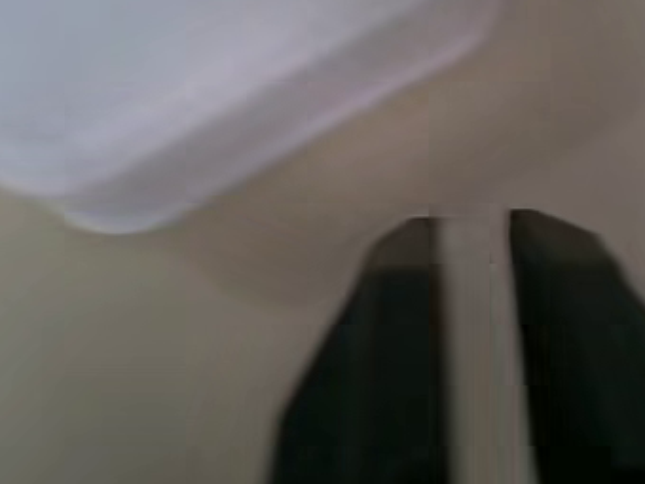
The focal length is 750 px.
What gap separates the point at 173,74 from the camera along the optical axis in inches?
3.88

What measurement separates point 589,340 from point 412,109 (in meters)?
0.055

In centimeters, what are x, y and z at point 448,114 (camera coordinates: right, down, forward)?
(1.9, -1.9, 11.0)

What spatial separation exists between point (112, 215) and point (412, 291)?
2.21 inches

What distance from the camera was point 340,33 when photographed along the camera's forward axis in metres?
0.098

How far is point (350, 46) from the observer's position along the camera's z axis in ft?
0.329

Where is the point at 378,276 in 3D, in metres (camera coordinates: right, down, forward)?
(0.006, 0.003, 0.077)

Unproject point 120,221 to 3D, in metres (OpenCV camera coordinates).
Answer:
(-0.029, -0.003, 0.114)

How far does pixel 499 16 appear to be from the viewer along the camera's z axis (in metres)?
0.111

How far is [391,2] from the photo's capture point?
0.322ft

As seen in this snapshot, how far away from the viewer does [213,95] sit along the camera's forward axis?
98mm

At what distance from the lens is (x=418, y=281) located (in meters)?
0.075

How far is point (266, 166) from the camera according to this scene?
11.4 centimetres

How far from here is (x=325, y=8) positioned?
98 mm
